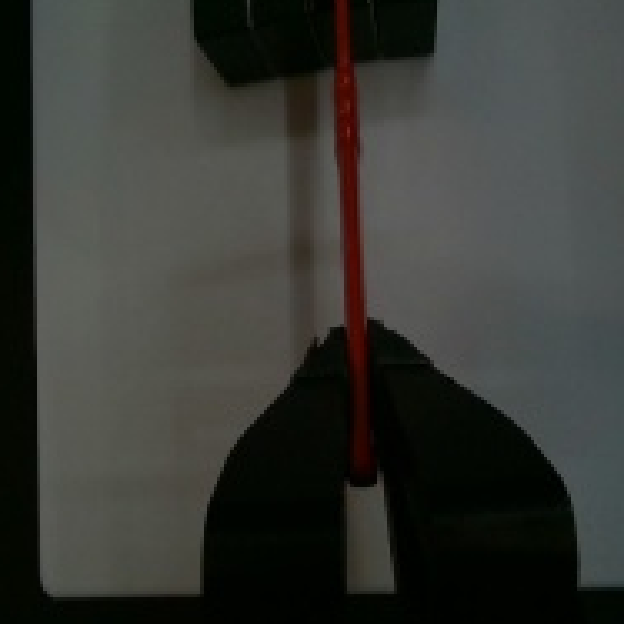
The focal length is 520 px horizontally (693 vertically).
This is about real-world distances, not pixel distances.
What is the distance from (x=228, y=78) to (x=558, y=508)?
0.607ft

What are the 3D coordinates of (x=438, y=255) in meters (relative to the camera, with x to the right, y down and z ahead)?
(0.050, -0.017, 0.203)

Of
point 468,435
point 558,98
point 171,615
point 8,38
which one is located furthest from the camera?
point 8,38

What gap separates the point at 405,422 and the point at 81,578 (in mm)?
191

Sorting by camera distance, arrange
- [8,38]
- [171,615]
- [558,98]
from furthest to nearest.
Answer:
[8,38] → [171,615] → [558,98]

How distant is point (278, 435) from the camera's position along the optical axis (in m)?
0.089

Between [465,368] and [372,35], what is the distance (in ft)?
0.331

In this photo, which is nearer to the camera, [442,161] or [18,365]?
[442,161]

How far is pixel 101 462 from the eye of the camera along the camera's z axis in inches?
8.96

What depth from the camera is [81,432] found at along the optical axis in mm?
230

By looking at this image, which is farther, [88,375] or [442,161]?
[88,375]

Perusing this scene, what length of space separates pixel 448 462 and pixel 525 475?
0.037 feet

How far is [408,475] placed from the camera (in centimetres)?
8.6

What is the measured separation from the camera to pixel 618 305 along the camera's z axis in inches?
7.46

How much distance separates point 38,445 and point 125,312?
0.195 feet

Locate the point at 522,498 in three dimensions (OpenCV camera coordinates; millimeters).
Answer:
(30, 20, 72)

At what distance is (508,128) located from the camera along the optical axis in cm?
20.0

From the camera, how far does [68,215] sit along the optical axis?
0.237 meters

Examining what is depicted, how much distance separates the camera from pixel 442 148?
20.5cm

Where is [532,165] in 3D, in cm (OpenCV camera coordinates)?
(8.6, -4.3, 19.8)

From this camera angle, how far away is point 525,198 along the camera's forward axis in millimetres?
198

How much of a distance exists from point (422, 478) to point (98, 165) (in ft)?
0.671

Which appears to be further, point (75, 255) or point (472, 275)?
point (75, 255)
